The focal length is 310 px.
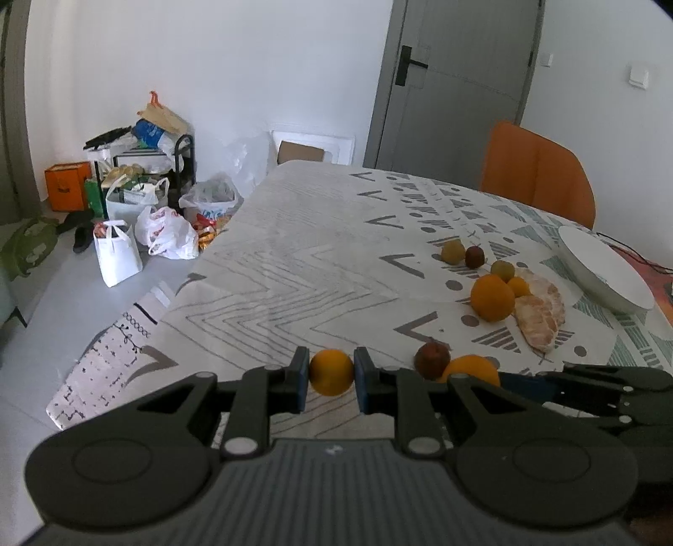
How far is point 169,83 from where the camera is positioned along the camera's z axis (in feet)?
4.52

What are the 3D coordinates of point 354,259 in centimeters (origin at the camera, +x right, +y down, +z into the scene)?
(1.9, -2.0, 29.9)

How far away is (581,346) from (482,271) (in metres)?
0.14

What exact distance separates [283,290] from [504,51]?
194.8 centimetres

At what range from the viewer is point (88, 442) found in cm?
4.7

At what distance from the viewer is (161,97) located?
4.670ft

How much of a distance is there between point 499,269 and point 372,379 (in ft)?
0.86

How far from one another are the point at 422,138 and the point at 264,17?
1140 mm

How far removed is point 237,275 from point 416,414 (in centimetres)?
21.6

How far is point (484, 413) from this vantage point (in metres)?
0.07

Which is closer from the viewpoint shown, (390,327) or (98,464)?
(98,464)

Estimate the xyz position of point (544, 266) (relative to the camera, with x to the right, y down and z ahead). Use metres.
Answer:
(0.284, -0.019, 0.356)

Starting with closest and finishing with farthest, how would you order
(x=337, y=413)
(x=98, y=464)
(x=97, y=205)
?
(x=98, y=464), (x=337, y=413), (x=97, y=205)

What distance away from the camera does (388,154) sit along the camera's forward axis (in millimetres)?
1682

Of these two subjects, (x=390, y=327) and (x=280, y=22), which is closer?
(x=390, y=327)

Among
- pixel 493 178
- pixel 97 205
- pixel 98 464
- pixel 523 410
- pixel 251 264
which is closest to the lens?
pixel 98 464

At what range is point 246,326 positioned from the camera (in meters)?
0.22

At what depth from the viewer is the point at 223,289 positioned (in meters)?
0.24

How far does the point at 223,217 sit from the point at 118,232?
57.8 centimetres

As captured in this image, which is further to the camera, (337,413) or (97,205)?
(97,205)

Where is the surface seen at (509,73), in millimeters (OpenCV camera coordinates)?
(1026, -1214, 1320)

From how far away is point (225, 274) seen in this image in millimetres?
257

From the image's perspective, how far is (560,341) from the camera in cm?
25.0
